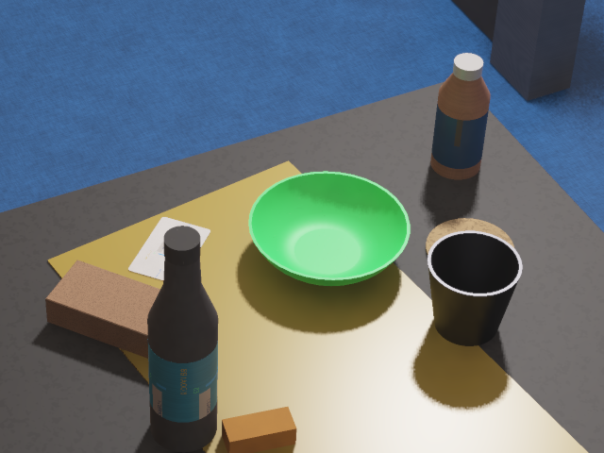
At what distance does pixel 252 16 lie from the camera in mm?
3160

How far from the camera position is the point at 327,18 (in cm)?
316.5

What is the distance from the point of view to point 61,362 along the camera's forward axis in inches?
63.55

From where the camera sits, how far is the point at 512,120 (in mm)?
2965

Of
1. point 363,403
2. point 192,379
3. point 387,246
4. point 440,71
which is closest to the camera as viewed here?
point 192,379

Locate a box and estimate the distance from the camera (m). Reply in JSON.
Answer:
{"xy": [103, 307], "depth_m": 1.623}

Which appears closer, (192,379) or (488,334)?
(192,379)

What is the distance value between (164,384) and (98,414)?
0.374 ft

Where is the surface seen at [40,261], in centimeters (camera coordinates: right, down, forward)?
(-25.9, 3.5, 171.4)

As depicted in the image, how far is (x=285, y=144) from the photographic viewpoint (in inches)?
73.37

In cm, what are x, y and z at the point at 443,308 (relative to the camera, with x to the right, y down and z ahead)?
(13.2, 7.6, 162.0)

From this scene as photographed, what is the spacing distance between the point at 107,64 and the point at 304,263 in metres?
1.399

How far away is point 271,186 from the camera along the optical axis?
174.7 cm

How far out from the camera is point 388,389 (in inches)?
63.12

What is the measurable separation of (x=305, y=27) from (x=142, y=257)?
4.863 feet

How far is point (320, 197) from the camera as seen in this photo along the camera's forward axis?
1769 mm

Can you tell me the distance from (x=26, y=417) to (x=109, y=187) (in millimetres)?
323

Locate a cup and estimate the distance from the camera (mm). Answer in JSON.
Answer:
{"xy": [472, 274], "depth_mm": 1673}

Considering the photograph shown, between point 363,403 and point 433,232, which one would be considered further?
point 433,232
